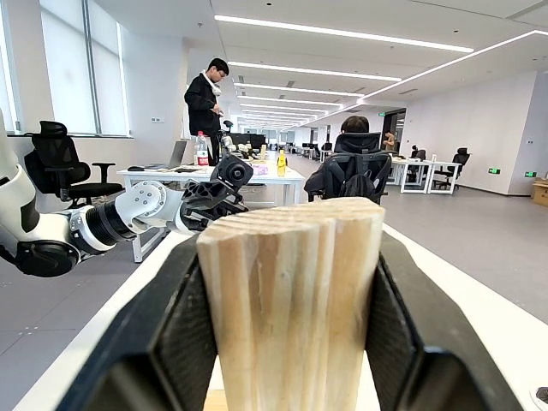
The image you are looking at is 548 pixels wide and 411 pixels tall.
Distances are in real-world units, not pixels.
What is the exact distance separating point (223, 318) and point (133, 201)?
0.367 m

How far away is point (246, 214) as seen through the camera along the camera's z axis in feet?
0.235

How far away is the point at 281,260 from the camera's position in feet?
0.203

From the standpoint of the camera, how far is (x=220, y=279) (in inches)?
2.49

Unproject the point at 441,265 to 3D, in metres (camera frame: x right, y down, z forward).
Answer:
(0.377, 0.114, 0.628)

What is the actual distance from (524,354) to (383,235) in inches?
17.96

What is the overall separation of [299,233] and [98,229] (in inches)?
15.65

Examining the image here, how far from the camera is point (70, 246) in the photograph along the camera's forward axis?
34.6 centimetres

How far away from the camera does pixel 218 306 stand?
0.066 m

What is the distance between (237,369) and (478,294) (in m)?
0.599

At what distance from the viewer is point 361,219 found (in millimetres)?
61

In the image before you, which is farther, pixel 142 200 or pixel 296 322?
pixel 142 200

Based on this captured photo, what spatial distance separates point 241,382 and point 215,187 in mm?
344

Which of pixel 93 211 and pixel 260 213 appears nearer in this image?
pixel 260 213

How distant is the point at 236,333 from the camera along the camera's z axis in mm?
68

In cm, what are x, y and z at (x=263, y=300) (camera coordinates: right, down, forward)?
(-0.5, 2.1, 6.5)

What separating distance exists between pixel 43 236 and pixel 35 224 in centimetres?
1.7

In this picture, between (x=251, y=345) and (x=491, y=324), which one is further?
(x=491, y=324)

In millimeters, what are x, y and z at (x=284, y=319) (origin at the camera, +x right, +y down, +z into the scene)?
(0, 27, 68)

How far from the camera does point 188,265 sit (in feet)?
0.204

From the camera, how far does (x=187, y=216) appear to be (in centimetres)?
38.3
